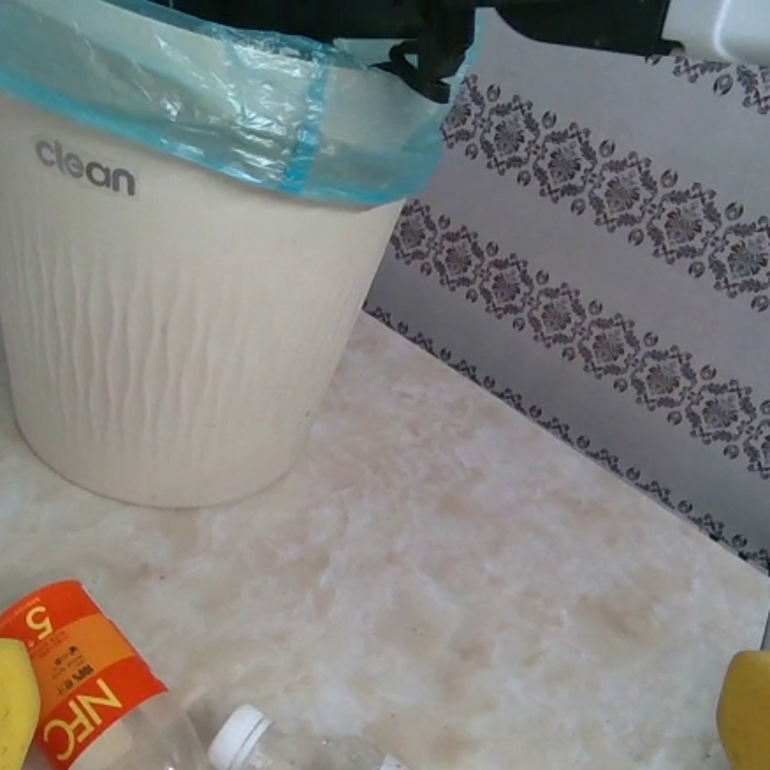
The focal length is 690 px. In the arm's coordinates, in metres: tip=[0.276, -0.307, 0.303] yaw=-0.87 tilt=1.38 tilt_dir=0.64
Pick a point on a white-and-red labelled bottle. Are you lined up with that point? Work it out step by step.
White-and-red labelled bottle: pixel (116, 737)
Going straight down, the gripper lands: below the image
Offset right in the image: about -0.049 m
Offset up in the image: about 0.105 m
Image right, in the arm's axes = (cos(yaw), sin(yaw)) = (cos(-0.87), sin(-0.87)) = (0.645, -0.764)
Image up, in the arm's axes = (-sin(yaw), cos(yaw)) = (0.764, 0.645)
Move = offset right * image right + offset up * image up = -0.049 * (0.645, -0.764) + 0.105 * (0.764, 0.645) = (0.049, 0.105) m
Goal = tip + move = (0.276, -0.307) + (0.049, 0.105) = (0.325, -0.202) m
Length of the move = sqrt(0.049^2 + 0.105^2) = 0.116 m
Lined up (within 0.02 m)? 0.116 >= 0.02, so no
